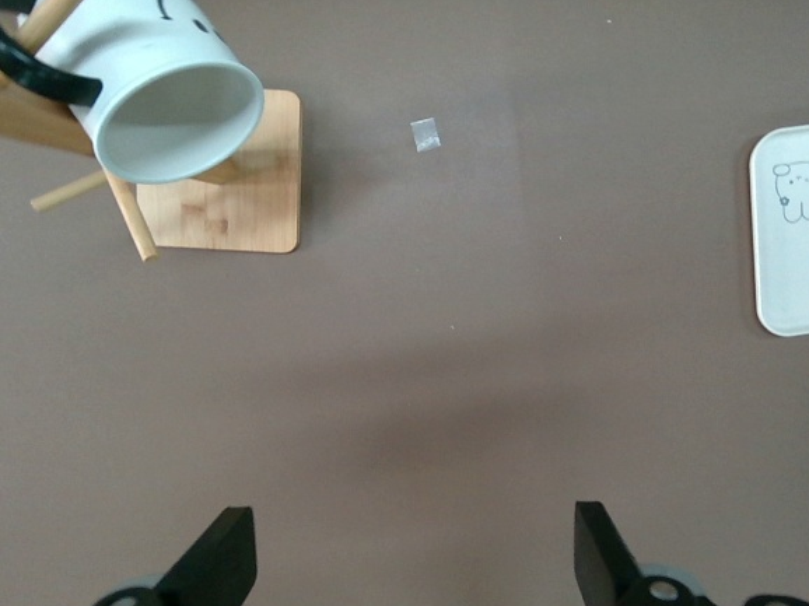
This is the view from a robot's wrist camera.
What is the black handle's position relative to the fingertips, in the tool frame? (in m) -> 0.158 m left, 0.153 m up, 0.086 m forward
